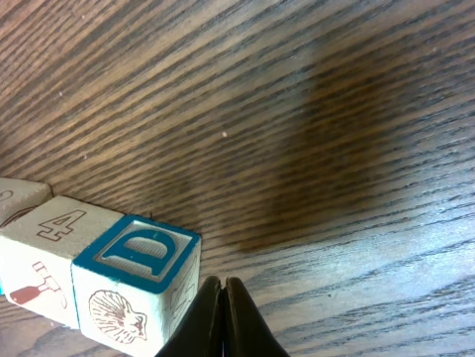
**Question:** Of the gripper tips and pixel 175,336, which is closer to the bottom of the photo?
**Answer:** pixel 175,336

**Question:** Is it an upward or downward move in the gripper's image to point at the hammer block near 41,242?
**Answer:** up

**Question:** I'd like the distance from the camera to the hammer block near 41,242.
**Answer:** 99 mm

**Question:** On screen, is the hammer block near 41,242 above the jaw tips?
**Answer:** yes

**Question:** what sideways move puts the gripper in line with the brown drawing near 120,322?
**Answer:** left by 30 mm

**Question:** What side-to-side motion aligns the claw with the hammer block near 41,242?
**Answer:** left by 56 mm

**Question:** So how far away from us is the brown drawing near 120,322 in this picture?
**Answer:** 95 mm

